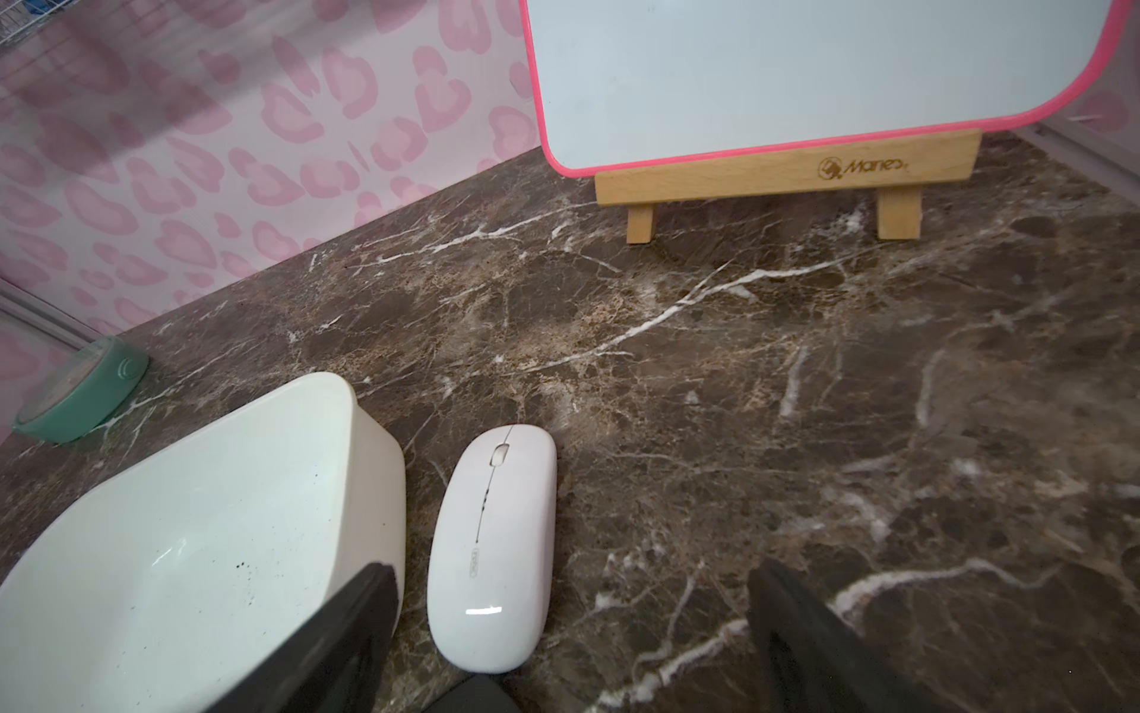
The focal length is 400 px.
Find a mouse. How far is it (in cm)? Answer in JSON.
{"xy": [493, 543], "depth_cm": 18.1}
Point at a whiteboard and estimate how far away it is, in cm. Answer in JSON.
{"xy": [662, 80], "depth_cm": 24.1}
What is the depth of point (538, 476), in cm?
20.3
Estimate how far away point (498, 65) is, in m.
0.45
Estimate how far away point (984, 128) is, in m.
0.19
